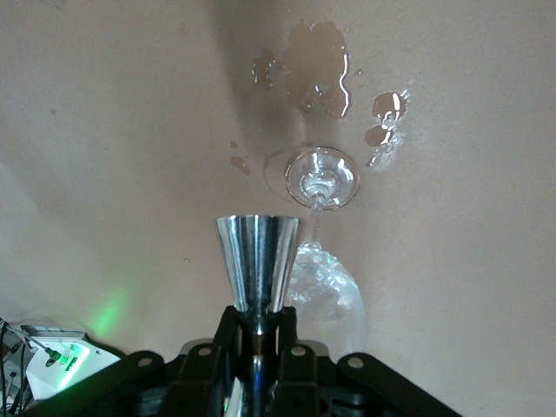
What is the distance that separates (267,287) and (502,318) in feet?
1.285

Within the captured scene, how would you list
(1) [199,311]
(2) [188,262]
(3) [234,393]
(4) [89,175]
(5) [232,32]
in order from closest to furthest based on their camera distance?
(3) [234,393] < (5) [232,32] < (4) [89,175] < (2) [188,262] < (1) [199,311]

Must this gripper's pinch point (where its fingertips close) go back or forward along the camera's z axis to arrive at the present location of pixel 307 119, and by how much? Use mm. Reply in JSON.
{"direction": "forward", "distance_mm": 109}

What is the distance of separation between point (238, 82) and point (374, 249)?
0.718ft

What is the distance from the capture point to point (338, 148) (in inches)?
11.26

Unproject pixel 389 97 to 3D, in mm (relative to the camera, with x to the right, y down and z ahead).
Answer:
(81, -85, 250)

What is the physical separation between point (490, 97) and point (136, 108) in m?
0.282

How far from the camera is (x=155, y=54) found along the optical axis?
259 mm

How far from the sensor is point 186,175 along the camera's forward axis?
0.339 metres

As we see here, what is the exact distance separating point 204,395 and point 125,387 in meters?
0.028

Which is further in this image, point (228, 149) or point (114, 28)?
point (228, 149)

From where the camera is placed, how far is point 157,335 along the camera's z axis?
0.615 meters

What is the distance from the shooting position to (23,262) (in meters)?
0.519

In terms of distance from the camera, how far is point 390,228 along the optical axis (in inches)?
13.26

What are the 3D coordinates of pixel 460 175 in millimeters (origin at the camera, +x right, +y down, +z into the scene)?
(151, -31, 282)

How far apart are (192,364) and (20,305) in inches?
28.17

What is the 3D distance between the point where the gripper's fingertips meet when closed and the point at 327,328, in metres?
0.067

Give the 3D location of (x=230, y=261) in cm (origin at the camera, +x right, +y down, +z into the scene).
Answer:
(-2.1, 2.1, 14.1)

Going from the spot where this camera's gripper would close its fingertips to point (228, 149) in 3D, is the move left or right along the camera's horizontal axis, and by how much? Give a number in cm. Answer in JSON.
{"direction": "left", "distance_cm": 3.8}

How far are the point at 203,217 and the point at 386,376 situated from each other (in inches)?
11.82

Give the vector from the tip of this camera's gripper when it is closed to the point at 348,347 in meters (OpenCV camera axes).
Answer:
(0.054, 0.025, 0.051)

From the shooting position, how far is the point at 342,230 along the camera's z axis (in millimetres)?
350

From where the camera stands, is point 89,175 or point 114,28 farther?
point 89,175

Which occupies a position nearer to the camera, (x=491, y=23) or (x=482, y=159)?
(x=491, y=23)

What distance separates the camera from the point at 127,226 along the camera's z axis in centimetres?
41.1

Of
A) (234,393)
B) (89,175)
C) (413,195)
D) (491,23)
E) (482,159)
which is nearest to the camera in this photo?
(234,393)

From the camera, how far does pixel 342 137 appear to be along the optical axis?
0.915 ft
